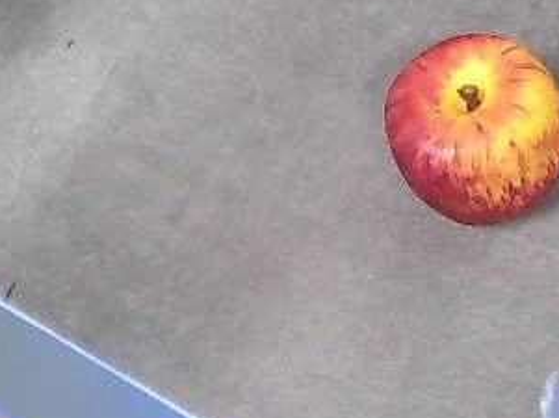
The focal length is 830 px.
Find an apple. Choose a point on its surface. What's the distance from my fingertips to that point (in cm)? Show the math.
Where the fingertips would meet: pixel (263, 396), depth ≈ 13.4 cm
Apple: pixel (478, 130), depth ≈ 31.3 cm
Ahead = object depth − fingertip depth = 31.3 − 13.4 = 17.9 cm
Right of the fingertips ≈ 8.0 cm
Down from the fingertips ≈ -6.5 cm
Total distance = √(ahead² + right² + down²) = √(17.9² + 8.0² + (-6.5)²) = 20.7 cm
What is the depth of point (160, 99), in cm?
46.5
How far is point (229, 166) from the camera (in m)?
0.430
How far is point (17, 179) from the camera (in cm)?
48.5
